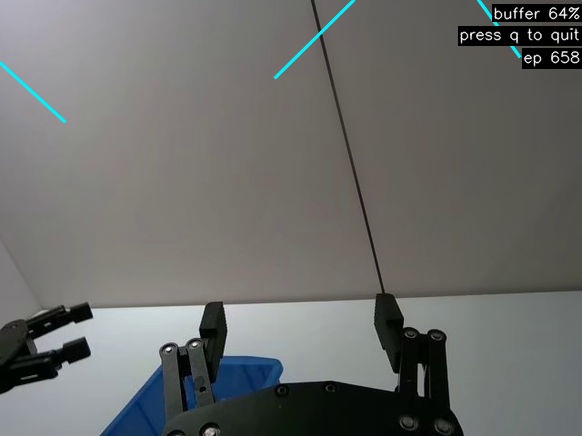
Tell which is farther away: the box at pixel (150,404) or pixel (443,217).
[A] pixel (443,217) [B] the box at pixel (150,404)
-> A
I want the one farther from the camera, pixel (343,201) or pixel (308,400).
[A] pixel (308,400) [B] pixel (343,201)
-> B
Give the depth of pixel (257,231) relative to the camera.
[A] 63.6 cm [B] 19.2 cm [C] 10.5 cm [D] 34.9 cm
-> A
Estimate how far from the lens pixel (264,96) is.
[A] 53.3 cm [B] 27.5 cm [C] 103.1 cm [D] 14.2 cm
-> A
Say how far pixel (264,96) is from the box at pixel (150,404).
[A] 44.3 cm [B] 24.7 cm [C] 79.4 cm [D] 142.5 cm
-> A
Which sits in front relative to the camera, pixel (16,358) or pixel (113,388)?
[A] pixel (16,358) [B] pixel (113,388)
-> A
